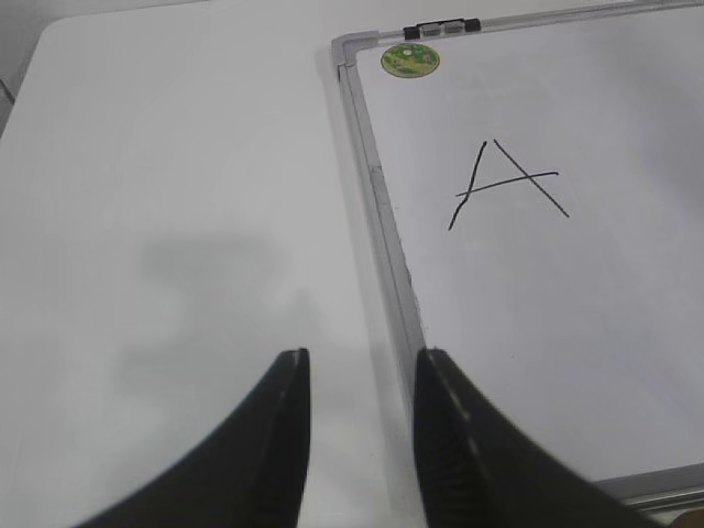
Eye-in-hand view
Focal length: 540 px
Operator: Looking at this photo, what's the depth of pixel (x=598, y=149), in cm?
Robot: 35.0 centimeters
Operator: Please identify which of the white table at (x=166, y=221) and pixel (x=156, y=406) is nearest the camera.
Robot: pixel (x=156, y=406)
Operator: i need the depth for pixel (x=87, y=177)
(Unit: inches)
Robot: 14.1 inches
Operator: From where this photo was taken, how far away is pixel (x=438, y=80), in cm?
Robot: 39.4 centimeters
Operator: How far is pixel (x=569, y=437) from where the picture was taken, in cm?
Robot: 24.8 centimeters
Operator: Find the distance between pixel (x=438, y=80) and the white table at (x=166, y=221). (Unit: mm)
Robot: 214 millimeters
